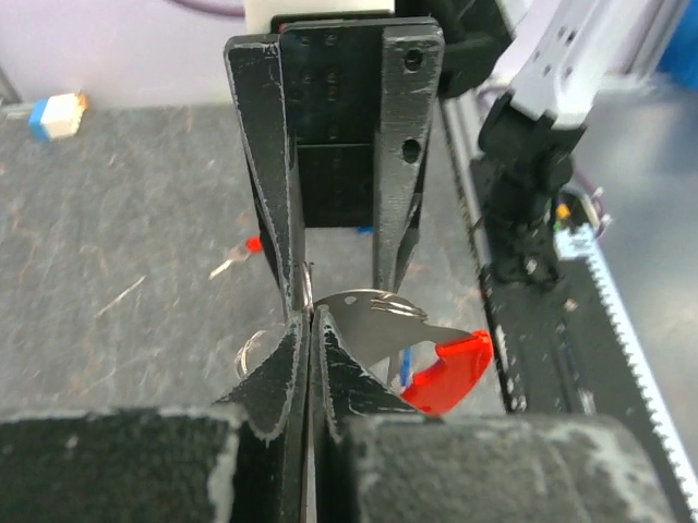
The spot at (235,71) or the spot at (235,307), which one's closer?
spot at (235,71)

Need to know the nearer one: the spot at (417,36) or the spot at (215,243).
spot at (417,36)

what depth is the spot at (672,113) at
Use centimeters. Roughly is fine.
68

